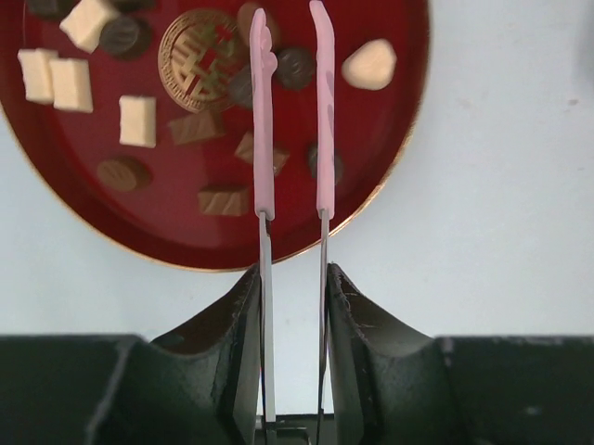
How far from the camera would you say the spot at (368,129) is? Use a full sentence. From where the picture was taken, the spot at (368,129) is about 25.9 centimeters away.
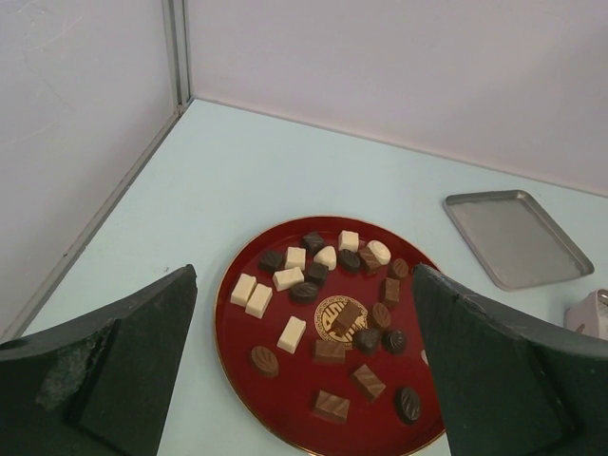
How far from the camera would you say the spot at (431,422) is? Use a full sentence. From where the picture was taken, the spot at (431,422) is about 38.2 centimeters away.
